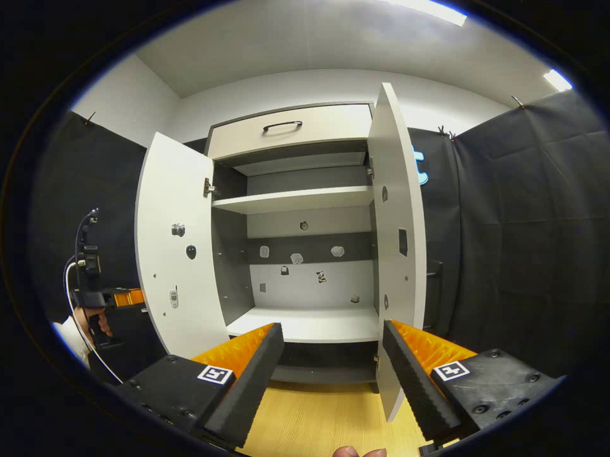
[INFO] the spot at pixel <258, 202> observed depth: 53.5 centimeters.
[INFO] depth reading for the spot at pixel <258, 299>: 76.4 centimeters.
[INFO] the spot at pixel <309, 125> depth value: 48.4 centimeters.
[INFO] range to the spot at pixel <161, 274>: 33.3 centimeters.
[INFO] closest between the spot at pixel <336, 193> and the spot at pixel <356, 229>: The spot at pixel <336, 193>.
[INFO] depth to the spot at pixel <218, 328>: 47.9 centimeters.
